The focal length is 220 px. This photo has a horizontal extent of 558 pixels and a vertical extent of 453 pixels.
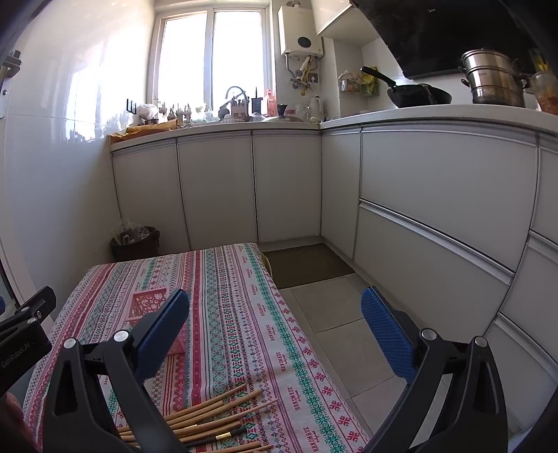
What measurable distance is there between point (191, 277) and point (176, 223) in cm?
67.3

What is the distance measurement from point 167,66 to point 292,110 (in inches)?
46.15

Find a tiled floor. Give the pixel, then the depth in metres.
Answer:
(334, 313), 0.800 metres

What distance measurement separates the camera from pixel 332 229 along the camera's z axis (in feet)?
3.891

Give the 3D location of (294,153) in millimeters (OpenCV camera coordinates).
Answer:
(102, -428, 1131)

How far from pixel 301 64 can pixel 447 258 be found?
1.699 meters

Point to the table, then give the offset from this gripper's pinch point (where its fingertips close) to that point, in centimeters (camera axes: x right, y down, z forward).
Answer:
(244,313), offset (-6.4, 13.0, 28.1)

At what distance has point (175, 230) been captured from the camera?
1.111 meters

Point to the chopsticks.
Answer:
(210, 413)

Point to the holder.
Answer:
(148, 303)

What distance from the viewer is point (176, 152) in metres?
0.974

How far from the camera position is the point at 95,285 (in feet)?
1.475

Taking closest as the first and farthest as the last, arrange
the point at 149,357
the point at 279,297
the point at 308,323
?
the point at 149,357
the point at 279,297
the point at 308,323

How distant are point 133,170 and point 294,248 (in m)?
1.066

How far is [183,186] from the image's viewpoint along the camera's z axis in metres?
1.043

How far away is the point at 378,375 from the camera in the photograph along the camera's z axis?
501 mm

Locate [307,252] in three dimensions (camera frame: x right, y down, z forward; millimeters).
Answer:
(195, 131, 1297)

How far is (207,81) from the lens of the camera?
139.6cm

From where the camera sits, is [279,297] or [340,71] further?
[340,71]

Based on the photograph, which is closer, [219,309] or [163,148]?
[219,309]

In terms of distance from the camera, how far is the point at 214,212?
1.135 metres
